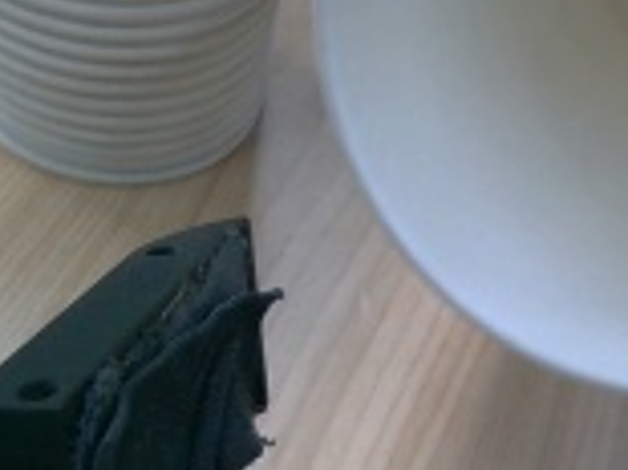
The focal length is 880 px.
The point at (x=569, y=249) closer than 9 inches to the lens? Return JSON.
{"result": true}

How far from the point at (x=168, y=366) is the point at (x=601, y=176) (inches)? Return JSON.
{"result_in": 2.3}

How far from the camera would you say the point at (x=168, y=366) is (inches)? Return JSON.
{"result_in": 3.2}

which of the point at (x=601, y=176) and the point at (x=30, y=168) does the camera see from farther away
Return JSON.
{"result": "point at (x=30, y=168)"}

